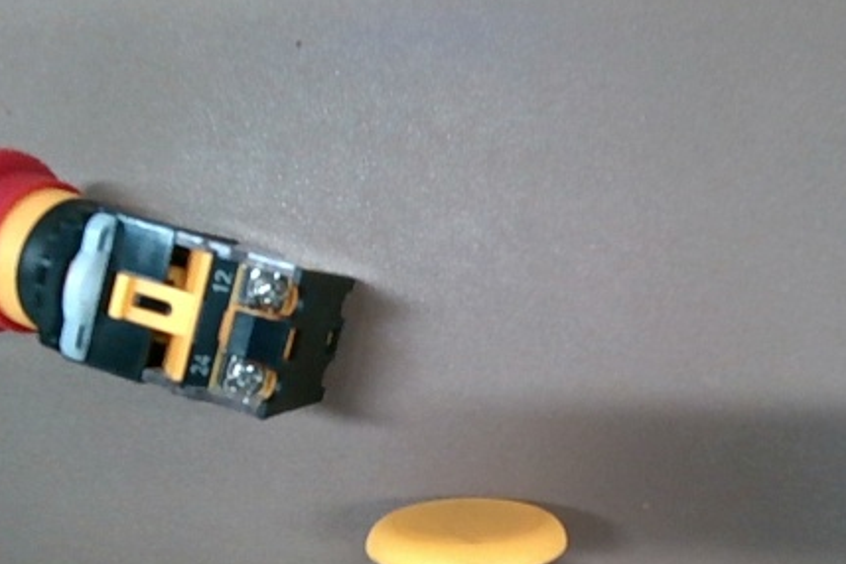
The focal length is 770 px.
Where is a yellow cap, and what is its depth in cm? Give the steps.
Position in the image: (464, 549)
Edges: (367, 550), (564, 550)
Span in pixels = 564 - 367 = 197 px
Physical span ≈ 3.9 cm
Distance from the camera = focal length * physical span / span in pixels = 770 * 3.9 / 197 = 15.2 cm
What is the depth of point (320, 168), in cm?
16.9
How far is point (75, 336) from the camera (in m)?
0.142
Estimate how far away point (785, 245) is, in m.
0.161
